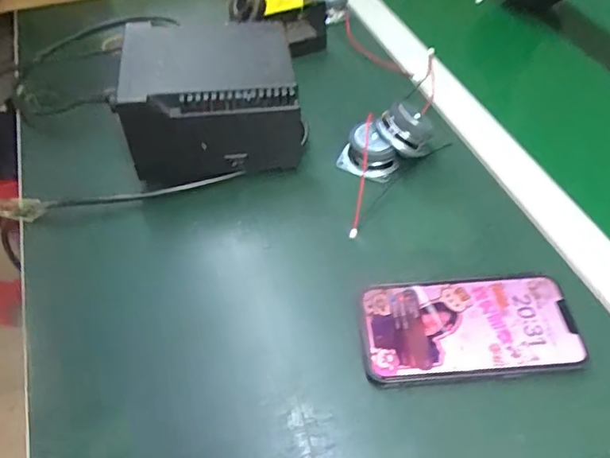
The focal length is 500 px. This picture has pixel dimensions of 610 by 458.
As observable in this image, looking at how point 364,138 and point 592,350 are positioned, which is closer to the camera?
point 592,350

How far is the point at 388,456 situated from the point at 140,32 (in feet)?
1.243

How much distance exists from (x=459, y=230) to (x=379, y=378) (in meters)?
0.146

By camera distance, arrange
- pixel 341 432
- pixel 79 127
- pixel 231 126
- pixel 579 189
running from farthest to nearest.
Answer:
pixel 579 189
pixel 79 127
pixel 231 126
pixel 341 432

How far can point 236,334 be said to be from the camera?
35.6 centimetres

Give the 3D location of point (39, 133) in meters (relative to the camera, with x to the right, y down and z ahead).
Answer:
(-0.268, -0.096, 0.500)

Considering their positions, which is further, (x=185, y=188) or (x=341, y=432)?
(x=185, y=188)

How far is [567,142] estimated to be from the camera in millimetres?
837

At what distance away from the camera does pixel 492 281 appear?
0.361 meters

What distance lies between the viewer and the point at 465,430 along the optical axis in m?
0.307

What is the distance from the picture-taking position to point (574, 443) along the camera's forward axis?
0.988 feet

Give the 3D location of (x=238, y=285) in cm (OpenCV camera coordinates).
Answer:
(-5.2, 4.4, 38.6)

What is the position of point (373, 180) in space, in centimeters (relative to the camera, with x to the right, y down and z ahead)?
(6.1, -4.3, 43.7)

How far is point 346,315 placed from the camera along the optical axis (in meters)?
0.350

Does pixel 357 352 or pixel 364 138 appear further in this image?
pixel 364 138

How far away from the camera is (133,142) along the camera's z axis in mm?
397

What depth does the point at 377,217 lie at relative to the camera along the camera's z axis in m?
0.413

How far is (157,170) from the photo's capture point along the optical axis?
1.372 feet

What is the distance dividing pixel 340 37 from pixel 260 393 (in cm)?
42.0

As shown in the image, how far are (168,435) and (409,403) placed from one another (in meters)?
0.153

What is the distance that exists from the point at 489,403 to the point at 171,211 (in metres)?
0.290

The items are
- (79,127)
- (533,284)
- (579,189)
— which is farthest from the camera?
(579,189)

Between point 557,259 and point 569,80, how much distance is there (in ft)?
1.669
